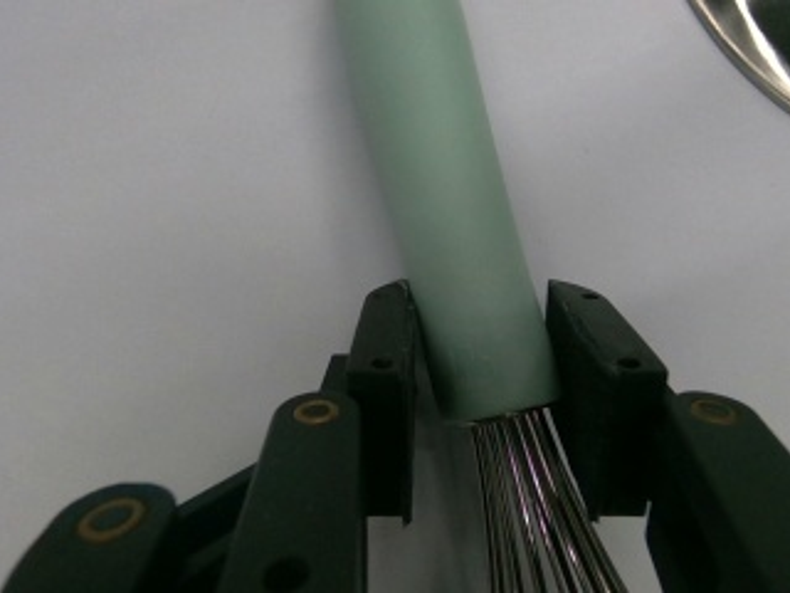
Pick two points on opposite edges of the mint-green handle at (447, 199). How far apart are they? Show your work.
Real size ≈ 1.8 cm
Edges: (393, 214), (503, 185)
Apparent size = √((503 − 393)² + (214 − 185)²) = 114 px
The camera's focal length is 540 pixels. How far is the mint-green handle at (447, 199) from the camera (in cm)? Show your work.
Distance = focal length × real size / apparent size = 540 × 1.8 / 114 = 8.5 cm
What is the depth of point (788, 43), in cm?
12.9
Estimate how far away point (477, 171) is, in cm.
8.5
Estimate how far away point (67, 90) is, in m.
0.111
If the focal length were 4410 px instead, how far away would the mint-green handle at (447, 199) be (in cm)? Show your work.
Distance = focal length × real size / apparent size = 4410 × 1.8 / 114 = 69.6 cm
